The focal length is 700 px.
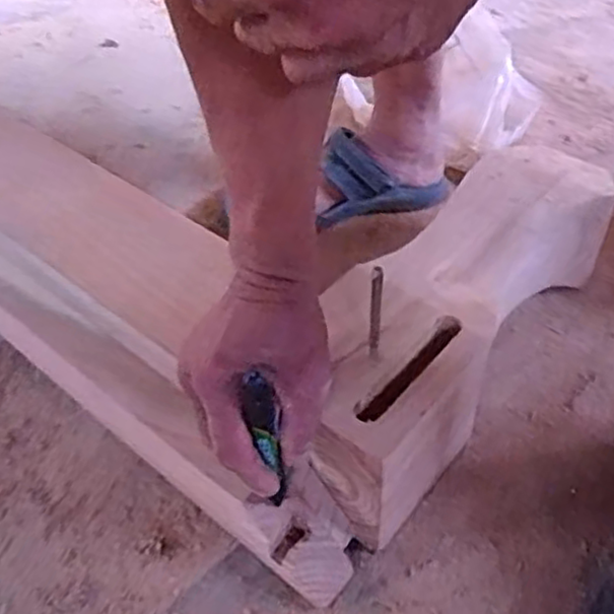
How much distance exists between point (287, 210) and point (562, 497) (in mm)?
322

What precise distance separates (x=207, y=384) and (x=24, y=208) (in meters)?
0.445

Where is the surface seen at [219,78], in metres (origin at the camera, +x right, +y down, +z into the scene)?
(-0.044, -0.116, 0.350)

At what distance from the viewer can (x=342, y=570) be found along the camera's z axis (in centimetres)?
49.8

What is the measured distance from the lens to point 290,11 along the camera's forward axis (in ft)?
0.675

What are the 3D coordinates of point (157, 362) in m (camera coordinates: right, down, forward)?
(-0.114, 0.042, 0.544)

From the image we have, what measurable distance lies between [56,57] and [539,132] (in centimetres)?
80.0

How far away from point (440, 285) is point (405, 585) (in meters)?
0.218

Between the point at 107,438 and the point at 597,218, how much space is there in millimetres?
482

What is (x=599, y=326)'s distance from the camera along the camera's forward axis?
66.4cm

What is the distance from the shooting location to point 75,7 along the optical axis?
1315mm

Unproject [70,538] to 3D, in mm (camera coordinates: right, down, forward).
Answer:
(-180, 176, 556)

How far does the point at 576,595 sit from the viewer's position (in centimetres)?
48.6

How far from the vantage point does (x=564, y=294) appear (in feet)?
2.271

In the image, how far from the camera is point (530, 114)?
866 mm

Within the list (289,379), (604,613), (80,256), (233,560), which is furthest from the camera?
(80,256)

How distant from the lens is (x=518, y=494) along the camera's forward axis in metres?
0.538

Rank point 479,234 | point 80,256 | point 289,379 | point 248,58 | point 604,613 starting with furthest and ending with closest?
1. point 80,256
2. point 479,234
3. point 604,613
4. point 289,379
5. point 248,58

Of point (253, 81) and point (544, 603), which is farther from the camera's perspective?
point (544, 603)

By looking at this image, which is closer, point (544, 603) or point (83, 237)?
point (544, 603)

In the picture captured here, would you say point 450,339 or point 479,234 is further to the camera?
point 479,234

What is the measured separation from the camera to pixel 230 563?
20.56 inches
